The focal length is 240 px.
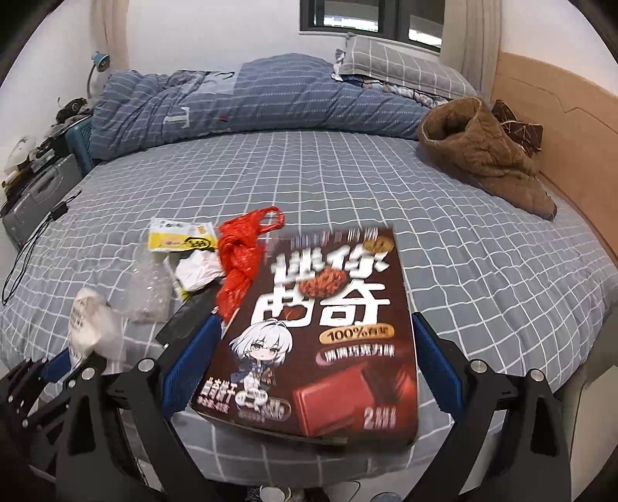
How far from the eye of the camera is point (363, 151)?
0.674 m

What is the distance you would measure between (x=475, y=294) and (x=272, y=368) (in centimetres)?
32.1

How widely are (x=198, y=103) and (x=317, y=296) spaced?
0.912 metres

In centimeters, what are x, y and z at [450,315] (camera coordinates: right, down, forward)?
(18.1, 8.4, 26.0)

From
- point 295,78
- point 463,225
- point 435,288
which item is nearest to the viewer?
point 435,288

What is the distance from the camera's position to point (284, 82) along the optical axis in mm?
692

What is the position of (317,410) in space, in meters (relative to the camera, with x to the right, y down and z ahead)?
(0.003, 0.062, 0.078)

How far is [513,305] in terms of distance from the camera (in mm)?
254

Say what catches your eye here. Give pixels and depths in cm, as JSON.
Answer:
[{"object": "brown cookie box", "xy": [321, 332], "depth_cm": 10.7}]

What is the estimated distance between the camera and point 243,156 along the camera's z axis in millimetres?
639

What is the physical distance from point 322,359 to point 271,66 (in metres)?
0.982

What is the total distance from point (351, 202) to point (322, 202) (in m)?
0.057

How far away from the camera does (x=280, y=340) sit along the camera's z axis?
106 mm

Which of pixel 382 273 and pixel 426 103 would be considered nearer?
pixel 382 273

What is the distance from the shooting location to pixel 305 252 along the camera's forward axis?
0.519 ft

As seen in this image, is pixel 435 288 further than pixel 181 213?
No

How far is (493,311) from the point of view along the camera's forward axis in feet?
0.841

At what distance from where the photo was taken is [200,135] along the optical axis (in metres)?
0.796
